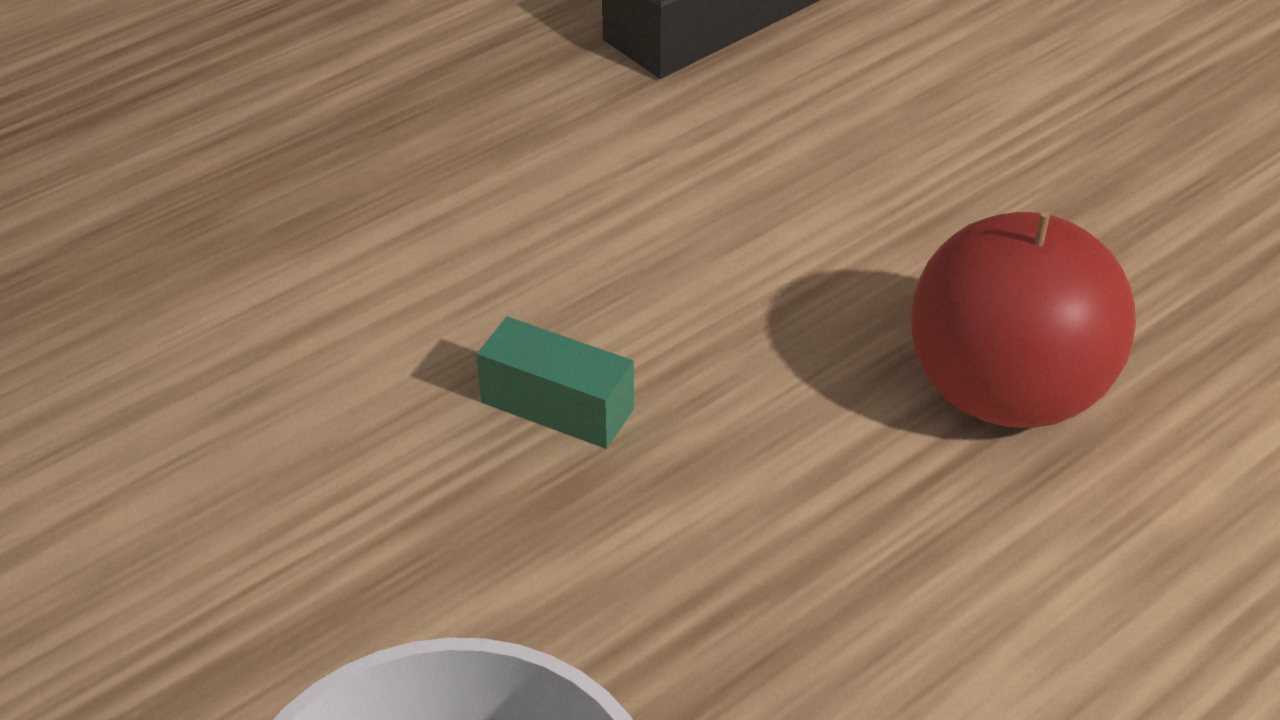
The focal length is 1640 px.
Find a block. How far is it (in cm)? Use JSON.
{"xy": [556, 381], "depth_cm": 45.6}
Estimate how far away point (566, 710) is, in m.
0.323
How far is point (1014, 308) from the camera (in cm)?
43.3
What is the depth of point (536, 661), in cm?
32.1
